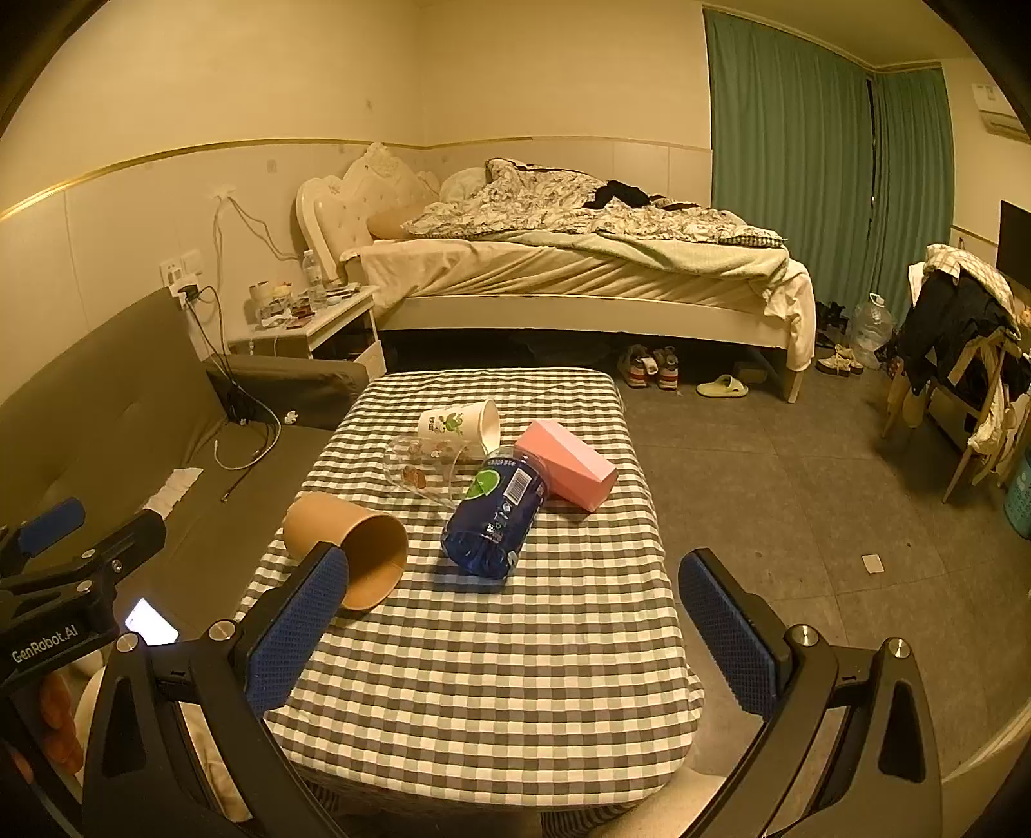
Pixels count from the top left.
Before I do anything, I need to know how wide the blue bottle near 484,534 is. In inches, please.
2.3 in

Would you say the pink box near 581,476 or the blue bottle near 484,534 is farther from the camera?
the pink box

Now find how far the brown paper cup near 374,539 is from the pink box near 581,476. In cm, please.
20.2 cm

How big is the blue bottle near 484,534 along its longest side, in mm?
116 mm

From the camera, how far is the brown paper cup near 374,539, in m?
0.342 m

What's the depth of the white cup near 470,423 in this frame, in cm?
42.1 cm

